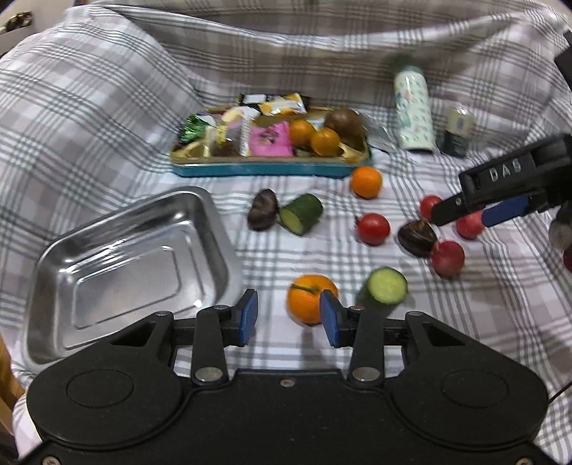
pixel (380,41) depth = 35.1cm
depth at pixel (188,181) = 36.1cm
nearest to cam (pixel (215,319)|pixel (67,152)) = pixel (215,319)
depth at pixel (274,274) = 24.9cm
